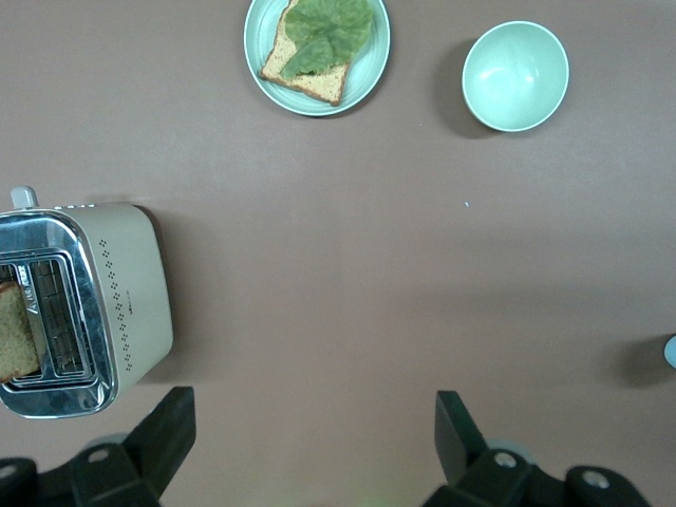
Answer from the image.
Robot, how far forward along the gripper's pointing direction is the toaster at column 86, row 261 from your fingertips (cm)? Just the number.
29.6
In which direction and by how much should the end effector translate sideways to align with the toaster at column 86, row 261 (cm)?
27.7 left
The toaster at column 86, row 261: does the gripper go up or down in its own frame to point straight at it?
up
